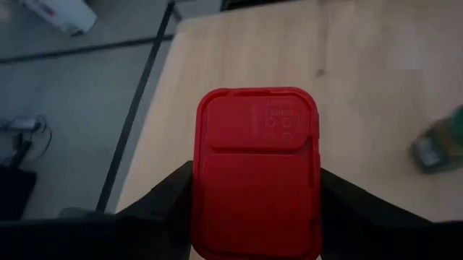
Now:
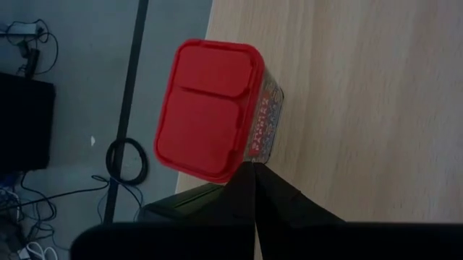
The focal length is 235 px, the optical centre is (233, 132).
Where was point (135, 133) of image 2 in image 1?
hidden
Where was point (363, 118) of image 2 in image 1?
hidden
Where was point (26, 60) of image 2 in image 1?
[15, 151]
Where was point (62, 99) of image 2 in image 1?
[41, 187]
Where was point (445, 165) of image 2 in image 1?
hidden
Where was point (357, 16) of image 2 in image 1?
hidden
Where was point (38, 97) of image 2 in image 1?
[16, 186]
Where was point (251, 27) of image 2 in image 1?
[175, 103]
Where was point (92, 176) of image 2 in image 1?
out of view
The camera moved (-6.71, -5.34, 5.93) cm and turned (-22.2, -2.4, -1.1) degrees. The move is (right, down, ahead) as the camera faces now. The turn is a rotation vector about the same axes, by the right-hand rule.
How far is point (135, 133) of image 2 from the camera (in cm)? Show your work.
In image 1: hidden, so can't triangulate
Depth ≈ 136.6 cm
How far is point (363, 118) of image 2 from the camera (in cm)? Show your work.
In image 1: hidden, so can't triangulate
Depth ≈ 15.1 cm
